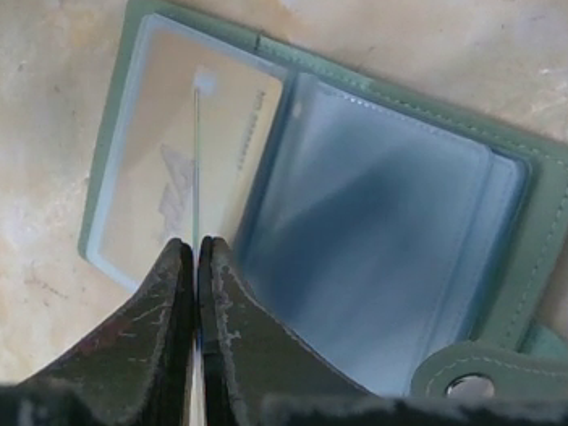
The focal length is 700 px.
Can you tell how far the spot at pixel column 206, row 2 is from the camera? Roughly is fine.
Roughly 23 centimeters from the viewpoint.
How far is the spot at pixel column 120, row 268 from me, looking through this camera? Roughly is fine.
25 centimeters.
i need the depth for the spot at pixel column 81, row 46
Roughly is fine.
Approximately 27 centimeters.
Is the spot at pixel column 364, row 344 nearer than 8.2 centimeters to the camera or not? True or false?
false
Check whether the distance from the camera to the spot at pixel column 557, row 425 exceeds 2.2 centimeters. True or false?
true
